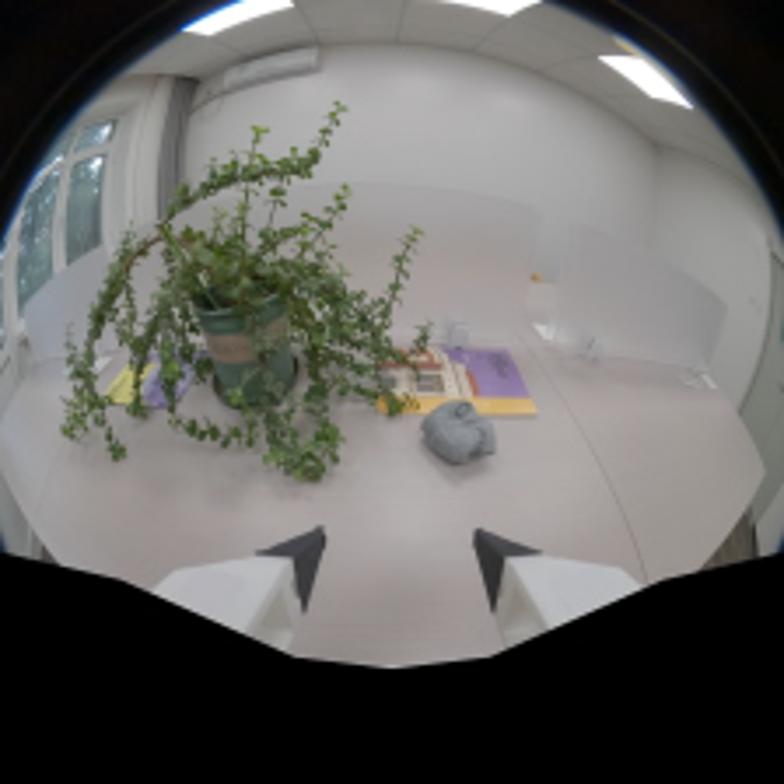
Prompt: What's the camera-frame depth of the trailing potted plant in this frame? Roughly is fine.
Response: roughly 0.30 m

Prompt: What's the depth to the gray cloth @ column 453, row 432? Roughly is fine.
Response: roughly 0.36 m

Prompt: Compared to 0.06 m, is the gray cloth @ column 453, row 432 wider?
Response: yes

